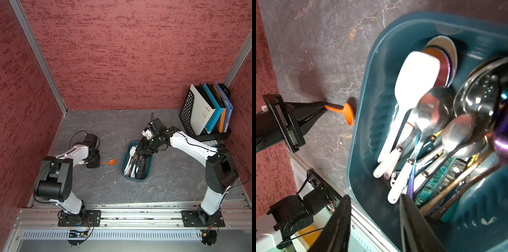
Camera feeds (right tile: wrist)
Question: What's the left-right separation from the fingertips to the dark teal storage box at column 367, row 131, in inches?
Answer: Left 0.4 in.

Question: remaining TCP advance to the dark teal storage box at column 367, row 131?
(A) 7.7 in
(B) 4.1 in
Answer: B

